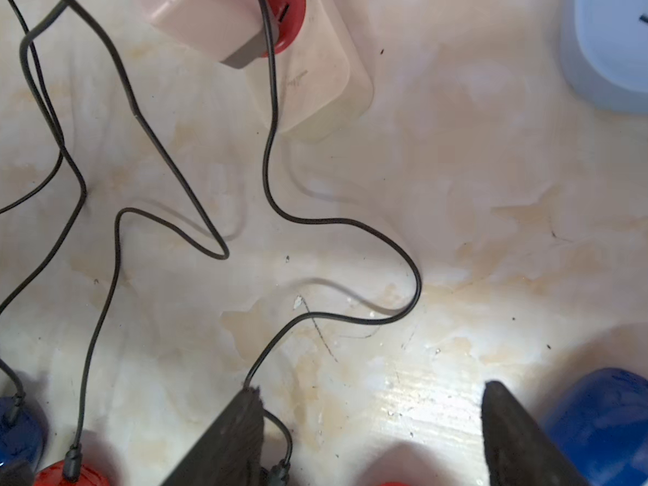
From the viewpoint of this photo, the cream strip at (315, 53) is 5.8 inches away.
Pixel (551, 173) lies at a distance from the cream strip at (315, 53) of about 4.3 inches.
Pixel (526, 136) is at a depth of 5.5 inches.
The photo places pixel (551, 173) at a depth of 5.4 inches.
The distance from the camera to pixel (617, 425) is 4.5 inches.
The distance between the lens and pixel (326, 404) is 7.6 inches.
